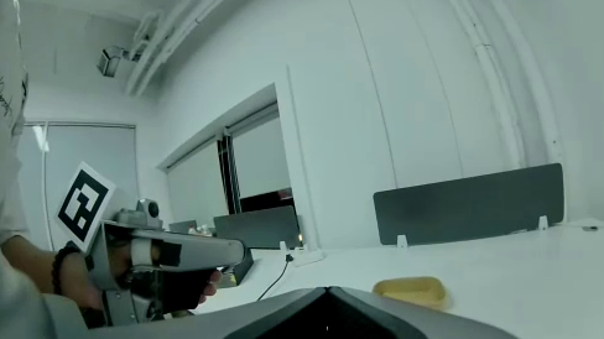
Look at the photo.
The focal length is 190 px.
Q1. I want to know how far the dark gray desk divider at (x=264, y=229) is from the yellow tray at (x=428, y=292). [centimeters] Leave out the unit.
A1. 91.6

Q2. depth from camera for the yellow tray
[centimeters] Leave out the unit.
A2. 41.0

